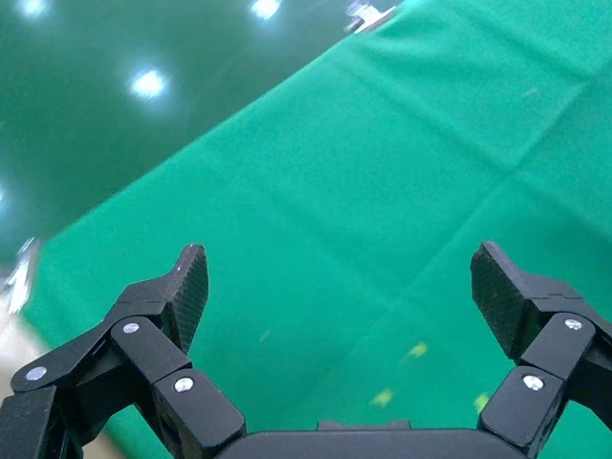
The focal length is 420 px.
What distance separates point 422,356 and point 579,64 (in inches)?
22.67

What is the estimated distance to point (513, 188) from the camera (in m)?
0.556

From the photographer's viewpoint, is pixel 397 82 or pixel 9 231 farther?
pixel 397 82

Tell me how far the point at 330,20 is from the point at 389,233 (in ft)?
1.213

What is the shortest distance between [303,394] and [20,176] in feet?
1.316

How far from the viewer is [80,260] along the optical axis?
0.445 metres

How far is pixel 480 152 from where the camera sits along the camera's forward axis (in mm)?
577

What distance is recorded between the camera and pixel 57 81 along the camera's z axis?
0.541 m

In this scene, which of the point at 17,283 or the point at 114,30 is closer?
the point at 17,283

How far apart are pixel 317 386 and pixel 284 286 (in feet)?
0.366

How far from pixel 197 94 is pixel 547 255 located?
0.501m

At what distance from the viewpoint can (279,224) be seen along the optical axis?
49.4cm

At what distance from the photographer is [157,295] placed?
4.80 inches

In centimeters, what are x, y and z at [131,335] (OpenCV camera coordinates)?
(-4.3, 2.6, 10.3)

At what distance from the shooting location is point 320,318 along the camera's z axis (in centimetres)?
45.4

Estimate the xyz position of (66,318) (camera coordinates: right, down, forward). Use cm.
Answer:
(-24.0, 9.0, 41.7)

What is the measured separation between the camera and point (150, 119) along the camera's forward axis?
1.752ft

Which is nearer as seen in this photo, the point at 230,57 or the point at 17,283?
the point at 17,283

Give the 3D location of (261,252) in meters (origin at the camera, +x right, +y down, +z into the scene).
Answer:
(-0.051, 0.027, 0.476)

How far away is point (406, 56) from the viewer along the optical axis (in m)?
0.639

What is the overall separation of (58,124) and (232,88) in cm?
22.1
